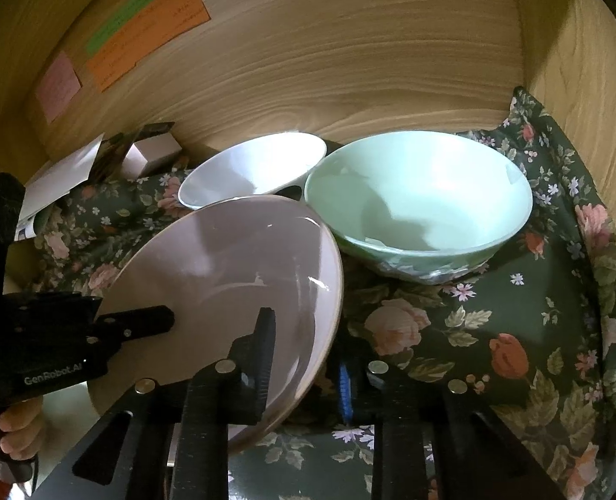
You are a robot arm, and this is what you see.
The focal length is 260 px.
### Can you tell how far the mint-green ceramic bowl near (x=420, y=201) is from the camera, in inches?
Roughly 7.5 inches.

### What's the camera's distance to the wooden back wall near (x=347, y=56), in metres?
I'd say 0.202 metres.

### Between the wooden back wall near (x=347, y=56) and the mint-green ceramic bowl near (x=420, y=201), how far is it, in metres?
roughly 0.154 metres

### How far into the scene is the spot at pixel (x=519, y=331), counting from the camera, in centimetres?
Estimated at 10.4 centimetres.

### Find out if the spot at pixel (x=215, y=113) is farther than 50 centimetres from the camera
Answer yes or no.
no

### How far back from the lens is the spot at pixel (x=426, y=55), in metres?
Looks like 0.182 metres.

